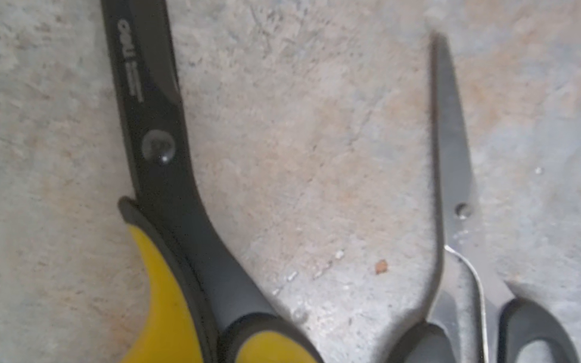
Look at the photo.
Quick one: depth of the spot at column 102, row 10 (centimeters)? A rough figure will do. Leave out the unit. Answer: 8
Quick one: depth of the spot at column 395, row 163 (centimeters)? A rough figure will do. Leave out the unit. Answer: 10
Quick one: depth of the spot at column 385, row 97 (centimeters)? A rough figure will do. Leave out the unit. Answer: 10
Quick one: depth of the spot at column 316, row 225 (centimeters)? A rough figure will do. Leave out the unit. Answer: 10
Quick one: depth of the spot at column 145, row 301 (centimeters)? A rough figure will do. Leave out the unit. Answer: 9
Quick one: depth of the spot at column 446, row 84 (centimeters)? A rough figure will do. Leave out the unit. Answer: 10
